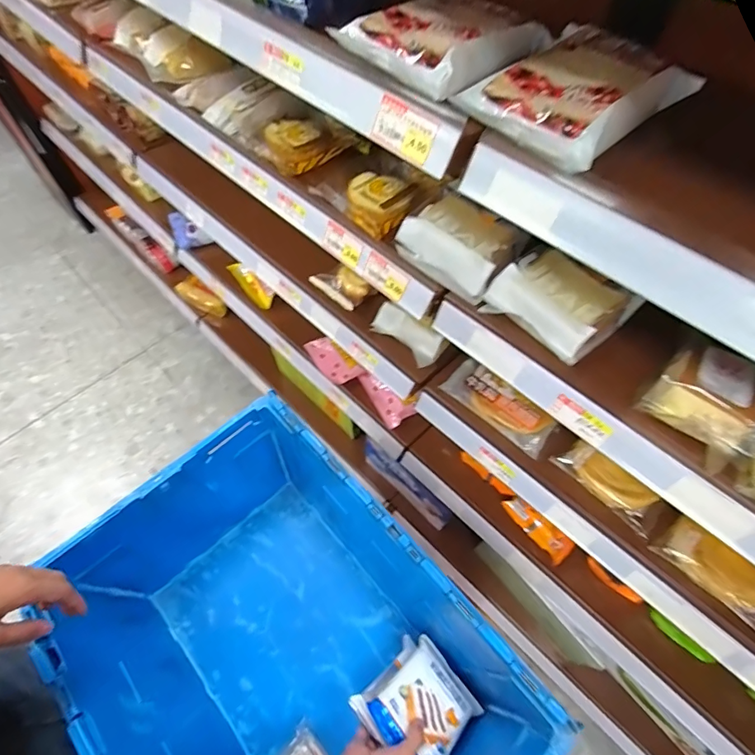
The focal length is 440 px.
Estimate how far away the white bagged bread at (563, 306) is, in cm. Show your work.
Endpoints: (505, 267), (611, 334)
Actual span ≈ 14.6 cm
Span in the image = √((611 − 505)² + (334 − 267)²) = 125 px
Depth = focal length × actual span / span in the image = 440 × 14.6 / 125 = 51.4 cm
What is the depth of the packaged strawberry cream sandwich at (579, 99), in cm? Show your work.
Endpoints: (451, 102), (704, 81)
Actual span ≈ 22.0 cm
Span in the image = √((704 − 451)² + (102 − 81)²) = 254 px
Depth = focal length × actual span / span in the image = 440 × 22.0 / 254 = 38.1 cm
